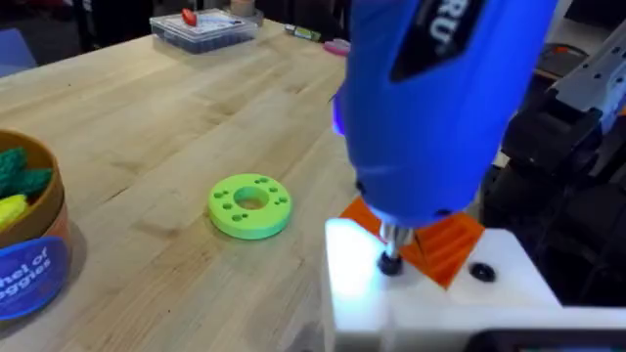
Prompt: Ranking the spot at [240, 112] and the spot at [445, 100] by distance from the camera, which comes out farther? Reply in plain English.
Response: Of the spot at [240, 112] and the spot at [445, 100], the camera is farther from the spot at [240, 112].

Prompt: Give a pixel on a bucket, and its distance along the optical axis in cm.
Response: [29, 244], 23 cm

